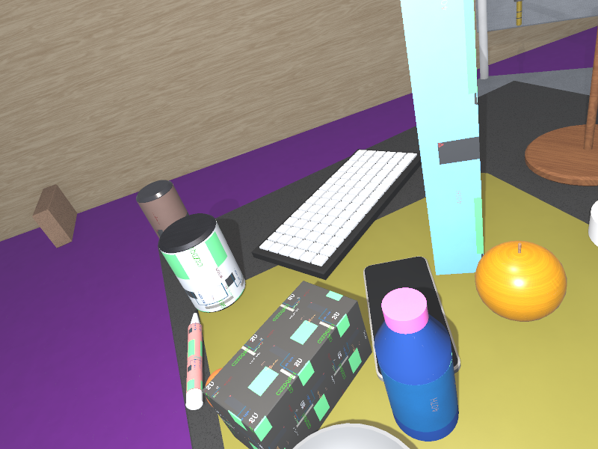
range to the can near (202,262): 47.8 cm
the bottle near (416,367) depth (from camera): 27.8 cm
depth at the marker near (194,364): 44.3 cm
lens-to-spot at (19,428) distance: 140.2 cm
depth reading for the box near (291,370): 32.9 cm
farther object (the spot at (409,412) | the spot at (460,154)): The spot at (460,154)
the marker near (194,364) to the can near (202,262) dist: 11.3 cm
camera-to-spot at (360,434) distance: 32.8 cm
